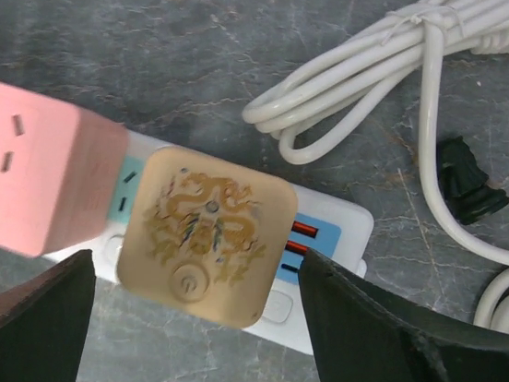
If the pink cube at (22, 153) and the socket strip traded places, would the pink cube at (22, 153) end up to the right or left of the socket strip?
Right.
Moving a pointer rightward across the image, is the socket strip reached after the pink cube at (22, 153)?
Yes.
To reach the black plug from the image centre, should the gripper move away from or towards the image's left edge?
Away from.
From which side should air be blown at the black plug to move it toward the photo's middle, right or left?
Right.
